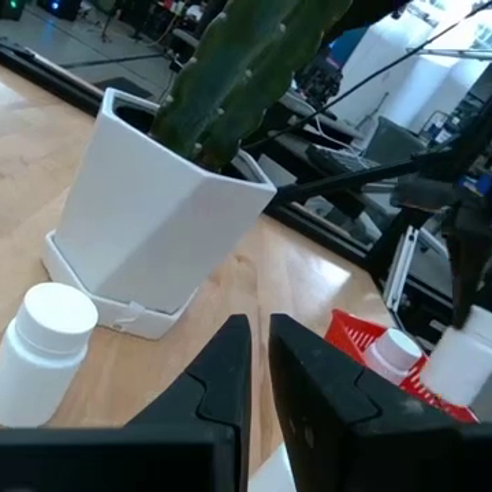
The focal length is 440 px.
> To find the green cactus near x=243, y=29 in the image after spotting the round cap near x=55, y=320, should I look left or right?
Right.
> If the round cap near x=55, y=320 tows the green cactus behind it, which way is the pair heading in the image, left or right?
Left.
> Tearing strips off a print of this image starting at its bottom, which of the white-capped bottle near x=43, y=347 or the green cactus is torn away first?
The white-capped bottle.
